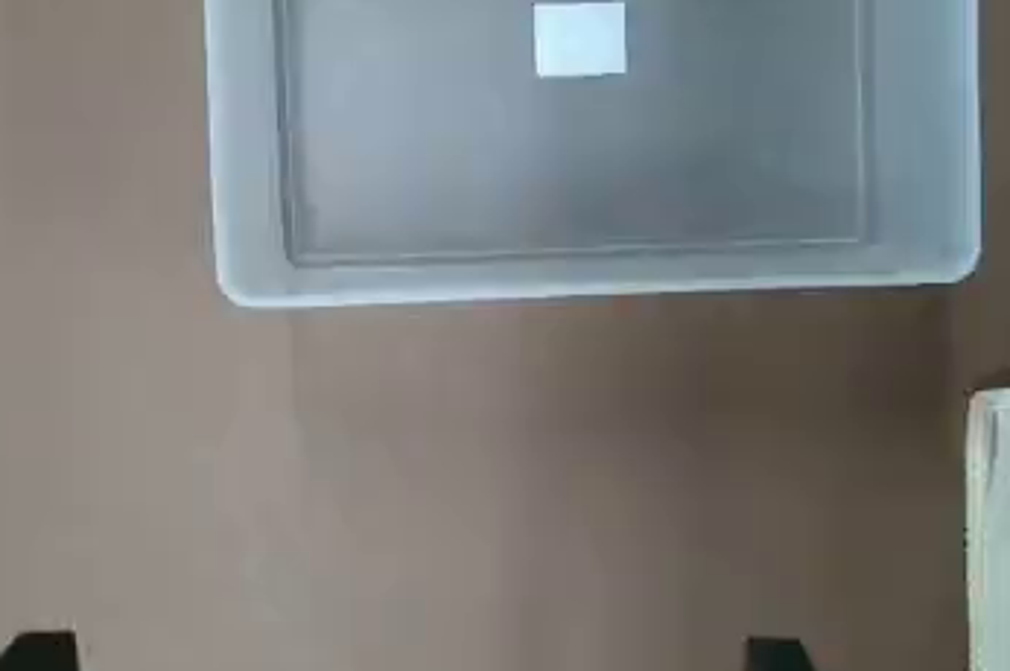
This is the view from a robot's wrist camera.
Is the small white label at column 579, row 39 small enough across to fit a 7.7 centimetres opening? True or false?
True.

